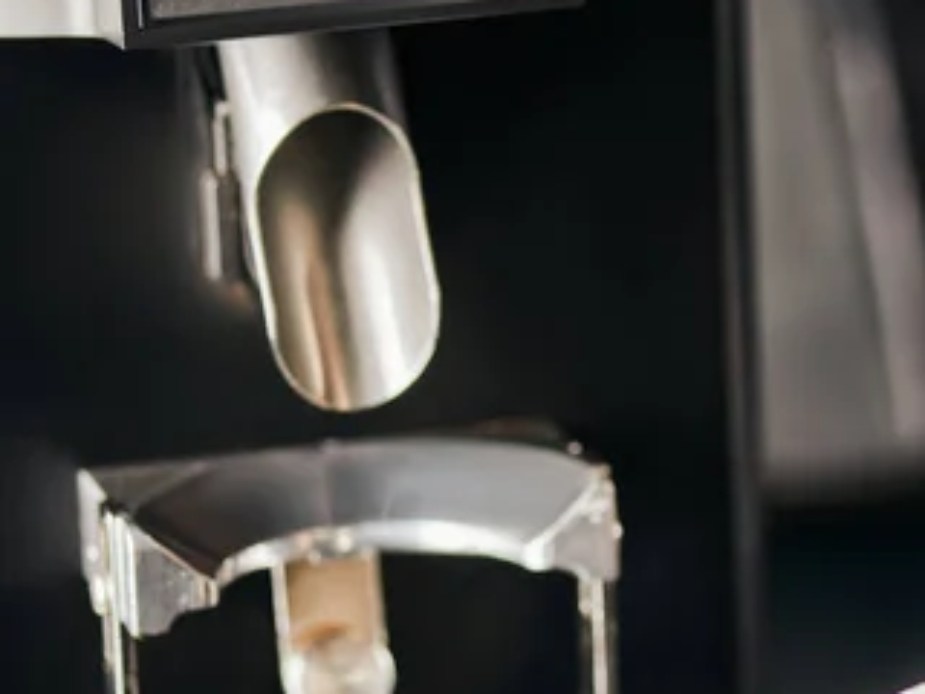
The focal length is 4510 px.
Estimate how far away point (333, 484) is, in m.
0.83
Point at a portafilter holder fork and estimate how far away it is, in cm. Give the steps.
Pixel: (339, 582)
Edge pixels: (96, 605), (611, 640)
Apparent size = sqrt((611 - 96)^2 + (640 - 605)^2) = 516 px
Actual size: about 9.5 cm
Depth = focal length * actual size / apparent size = 4510 * 9.5 / 516 = 83.0 cm
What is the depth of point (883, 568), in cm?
117.5
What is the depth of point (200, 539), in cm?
81.8
